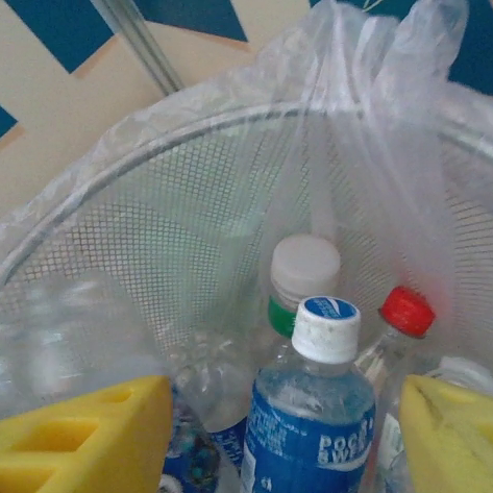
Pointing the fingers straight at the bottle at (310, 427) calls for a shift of 0.012m right and 0.080m down.
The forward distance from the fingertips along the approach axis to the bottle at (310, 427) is 0.058m.
